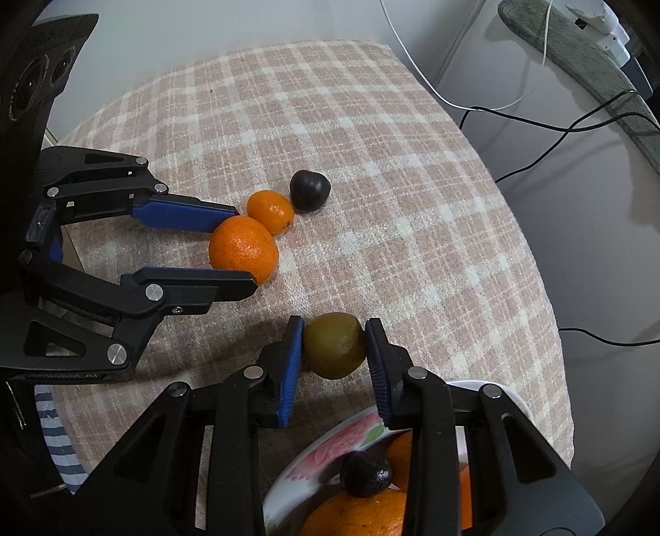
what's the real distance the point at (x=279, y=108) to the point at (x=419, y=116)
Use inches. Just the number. 5.0
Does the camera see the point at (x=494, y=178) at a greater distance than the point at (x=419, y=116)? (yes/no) Yes
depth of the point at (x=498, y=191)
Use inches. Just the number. 7.2
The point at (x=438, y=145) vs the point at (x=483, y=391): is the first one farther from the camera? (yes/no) Yes
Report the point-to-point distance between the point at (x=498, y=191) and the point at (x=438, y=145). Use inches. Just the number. 2.6
